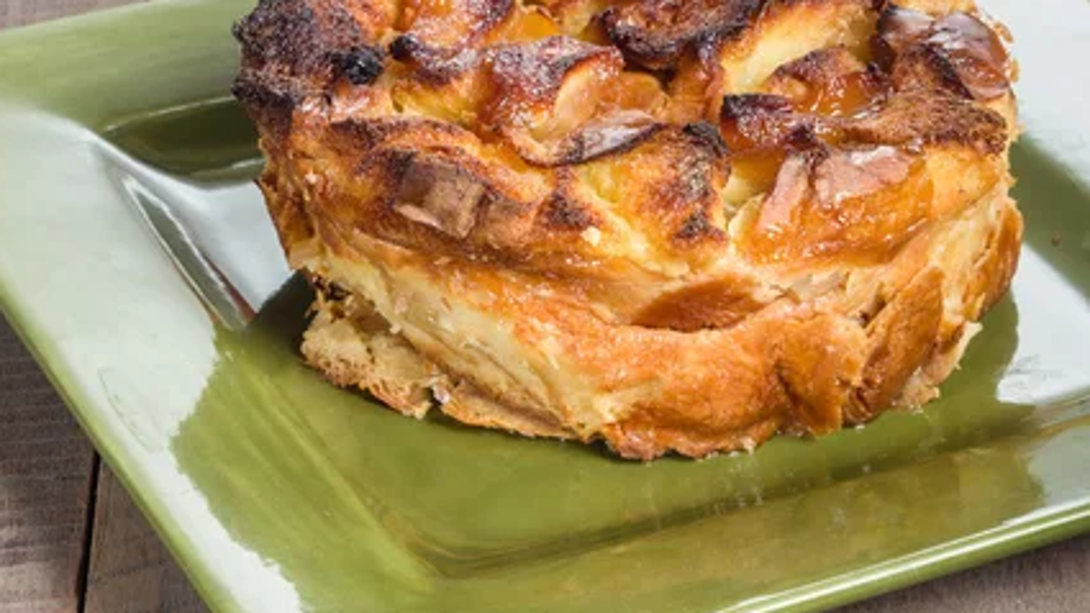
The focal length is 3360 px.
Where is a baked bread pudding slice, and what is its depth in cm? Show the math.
Location: (637, 173)
Edge pixels: (260, 134), (1014, 211)
Apparent span = sqrt((1014 - 260)^2 + (211 - 134)^2) = 758 px
True span ≈ 14.1 cm
Depth = focal length * true span / apparent span = 3360 * 14.1 / 758 = 62.5 cm
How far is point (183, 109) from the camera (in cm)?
70.3
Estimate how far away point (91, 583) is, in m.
0.618
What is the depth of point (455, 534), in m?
0.607
